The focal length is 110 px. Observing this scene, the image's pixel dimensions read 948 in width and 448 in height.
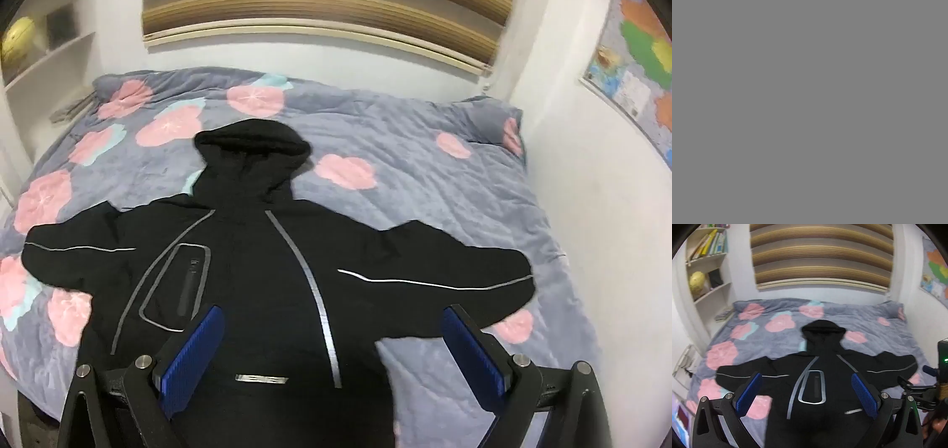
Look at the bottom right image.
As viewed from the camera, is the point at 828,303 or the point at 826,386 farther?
the point at 828,303

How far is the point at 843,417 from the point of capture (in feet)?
1.140

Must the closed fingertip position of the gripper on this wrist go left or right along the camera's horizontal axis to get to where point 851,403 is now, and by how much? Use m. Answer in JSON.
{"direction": "right", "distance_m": 0.198}

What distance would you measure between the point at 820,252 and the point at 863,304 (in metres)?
0.721

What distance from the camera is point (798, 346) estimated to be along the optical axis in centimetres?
69.0

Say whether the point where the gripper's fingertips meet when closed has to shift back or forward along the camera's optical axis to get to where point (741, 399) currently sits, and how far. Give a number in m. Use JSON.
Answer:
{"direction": "back", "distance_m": 0.065}

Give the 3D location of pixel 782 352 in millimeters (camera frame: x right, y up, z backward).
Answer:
(-156, -70, -653)

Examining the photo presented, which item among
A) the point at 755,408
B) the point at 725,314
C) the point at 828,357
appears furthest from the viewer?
the point at 725,314

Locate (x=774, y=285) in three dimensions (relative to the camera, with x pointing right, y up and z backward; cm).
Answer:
(-33.4, 56.3, -92.7)

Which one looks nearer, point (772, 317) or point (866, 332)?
point (866, 332)

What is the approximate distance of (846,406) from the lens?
0.387 meters

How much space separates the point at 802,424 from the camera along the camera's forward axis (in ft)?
1.090

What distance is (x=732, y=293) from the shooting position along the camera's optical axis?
3.236ft

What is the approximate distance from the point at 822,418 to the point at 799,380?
0.221 m

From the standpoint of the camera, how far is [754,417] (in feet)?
1.144

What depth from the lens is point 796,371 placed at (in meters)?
0.542

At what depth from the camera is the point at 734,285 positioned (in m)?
0.926

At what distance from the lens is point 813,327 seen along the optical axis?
2.328ft

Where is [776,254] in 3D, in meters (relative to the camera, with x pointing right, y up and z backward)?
(-0.290, 0.810, -0.720)

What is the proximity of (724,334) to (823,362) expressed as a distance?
2.975ft

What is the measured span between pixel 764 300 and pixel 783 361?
2.698 ft

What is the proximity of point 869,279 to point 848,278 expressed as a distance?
24.6cm

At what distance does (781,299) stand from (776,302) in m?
0.076

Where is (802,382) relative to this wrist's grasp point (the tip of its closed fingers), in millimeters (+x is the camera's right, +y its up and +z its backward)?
(-23, -165, -364)

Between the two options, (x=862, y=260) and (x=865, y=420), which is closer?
(x=865, y=420)

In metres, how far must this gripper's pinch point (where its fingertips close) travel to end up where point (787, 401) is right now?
0.381

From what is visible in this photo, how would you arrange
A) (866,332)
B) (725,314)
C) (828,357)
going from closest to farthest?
(828,357) → (866,332) → (725,314)
